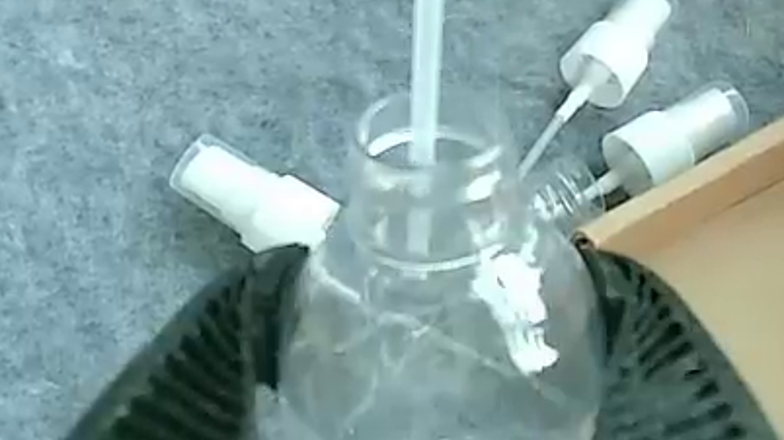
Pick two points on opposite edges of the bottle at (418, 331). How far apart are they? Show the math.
Real span ≈ 4.0 cm
Opposite edges: (287, 331), (601, 331)
Span in pixels = 601 - 287 = 314 px
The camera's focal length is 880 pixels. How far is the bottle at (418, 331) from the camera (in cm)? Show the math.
Depth = focal length · real span / span in pixels = 880 · 4.0 / 314 = 11.2 cm
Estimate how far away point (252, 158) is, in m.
0.254
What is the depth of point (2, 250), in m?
0.232
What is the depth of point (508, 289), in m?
0.108
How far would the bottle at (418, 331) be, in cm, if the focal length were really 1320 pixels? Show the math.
Depth = focal length · real span / span in pixels = 1320 · 4.0 / 314 = 16.8 cm
